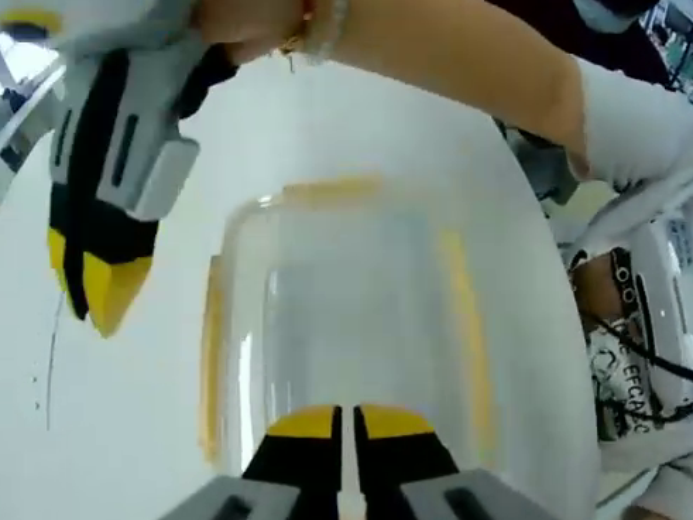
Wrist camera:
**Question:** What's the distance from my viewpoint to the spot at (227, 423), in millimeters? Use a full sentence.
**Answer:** From where the picture was taken, the spot at (227, 423) is about 190 mm away.

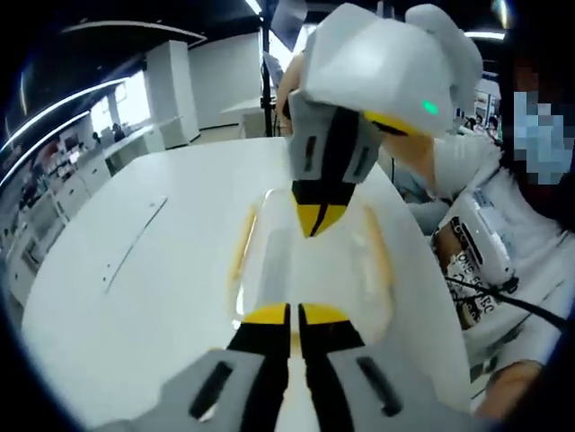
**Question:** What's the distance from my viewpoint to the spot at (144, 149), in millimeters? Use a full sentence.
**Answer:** From where the picture was taken, the spot at (144, 149) is about 2067 mm away.

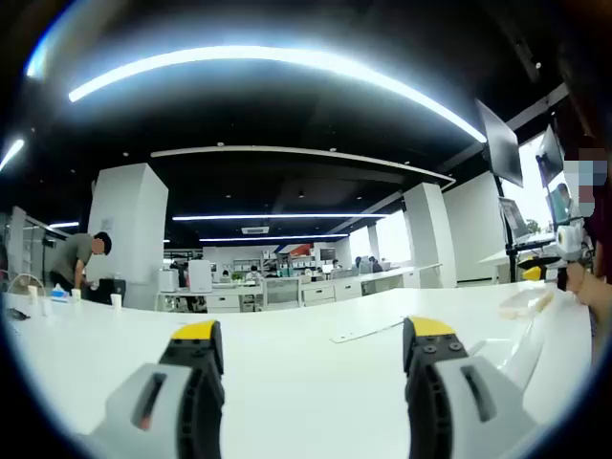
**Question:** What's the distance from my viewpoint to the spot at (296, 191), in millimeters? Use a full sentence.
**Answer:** From where the picture was taken, the spot at (296, 191) is about 4026 mm away.

